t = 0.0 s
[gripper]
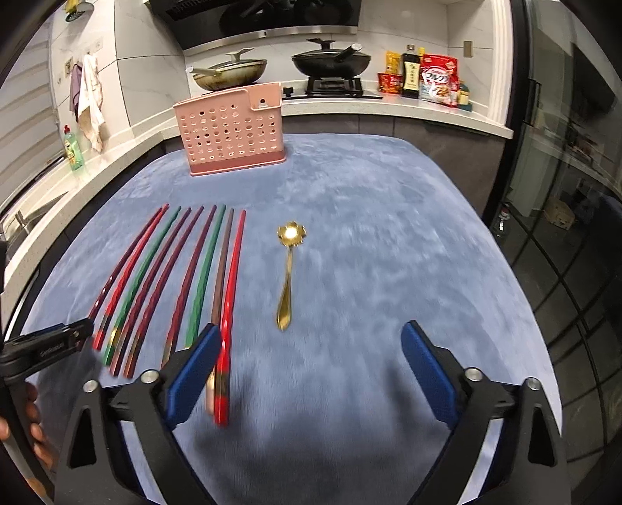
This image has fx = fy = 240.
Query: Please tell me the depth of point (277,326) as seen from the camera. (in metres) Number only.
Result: 0.179
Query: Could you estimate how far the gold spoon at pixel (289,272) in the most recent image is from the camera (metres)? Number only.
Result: 0.217
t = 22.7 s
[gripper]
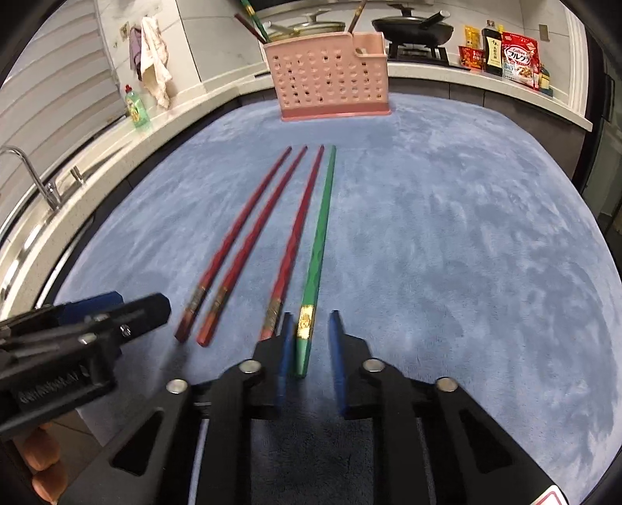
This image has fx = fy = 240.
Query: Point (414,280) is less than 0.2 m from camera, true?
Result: Yes.
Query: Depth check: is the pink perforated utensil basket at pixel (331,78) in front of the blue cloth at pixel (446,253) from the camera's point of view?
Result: No.
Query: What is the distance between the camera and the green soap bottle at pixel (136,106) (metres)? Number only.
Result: 0.647
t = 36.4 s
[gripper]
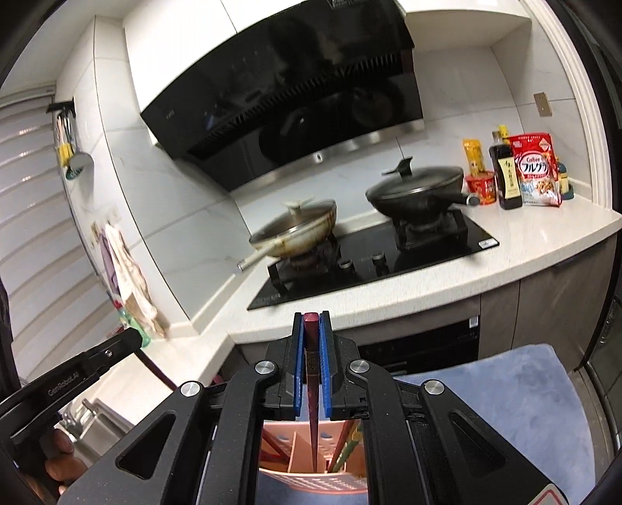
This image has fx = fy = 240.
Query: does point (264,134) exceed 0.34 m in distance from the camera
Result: Yes.
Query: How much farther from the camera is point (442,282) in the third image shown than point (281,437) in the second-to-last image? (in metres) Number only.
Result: 0.386
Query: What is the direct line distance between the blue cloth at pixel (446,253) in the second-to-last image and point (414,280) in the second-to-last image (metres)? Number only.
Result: 0.034
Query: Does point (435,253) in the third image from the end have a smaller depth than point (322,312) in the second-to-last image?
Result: No.
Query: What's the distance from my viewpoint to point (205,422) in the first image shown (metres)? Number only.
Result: 0.124
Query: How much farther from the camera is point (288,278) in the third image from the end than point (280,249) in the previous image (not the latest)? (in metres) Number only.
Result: 0.046
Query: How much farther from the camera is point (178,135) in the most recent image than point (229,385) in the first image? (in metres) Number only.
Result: 0.513
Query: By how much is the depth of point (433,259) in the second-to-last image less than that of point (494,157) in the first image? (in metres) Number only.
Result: 0.565
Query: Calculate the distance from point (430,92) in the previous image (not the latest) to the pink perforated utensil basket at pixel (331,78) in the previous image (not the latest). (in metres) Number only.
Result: 0.455
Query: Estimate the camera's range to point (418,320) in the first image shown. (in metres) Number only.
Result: 0.176
